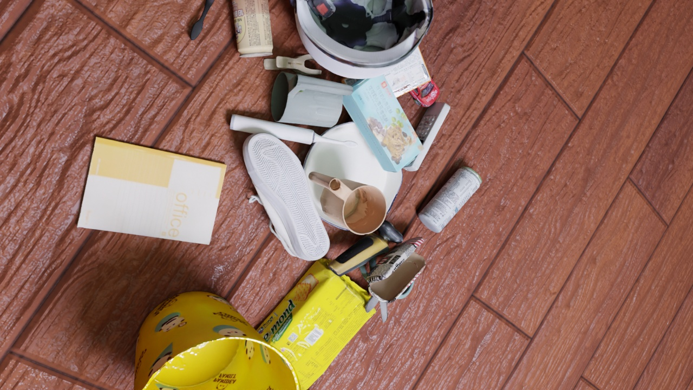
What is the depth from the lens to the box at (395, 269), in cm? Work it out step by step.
Opposite edges: (370, 291), (423, 239)
Actual size across the view ~ 14.2 cm
Size in pixels = sqrt((423 - 370)**2 + (291 - 239)**2) = 74 px
Focal length ~ 500 px
Depth = focal length * actual size / size in pixels = 500 * 14.2 / 74 = 95.9 cm
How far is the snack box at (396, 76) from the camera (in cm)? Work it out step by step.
Opposite edges: (344, 83), (421, 51)
Actual size across the view ~ 15.4 cm
Size in pixels = sqrt((421 - 344)**2 + (83 - 51)**2) = 83 px
Depth = focal length * actual size / size in pixels = 500 * 15.4 / 83 = 92.8 cm
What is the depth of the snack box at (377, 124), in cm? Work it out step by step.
Opposite edges: (357, 81), (406, 167)
Actual size across the view ~ 17.8 cm
Size in pixels = sqrt((406 - 357)**2 + (167 - 81)**2) = 99 px
Depth = focal length * actual size / size in pixels = 500 * 17.8 / 99 = 89.9 cm
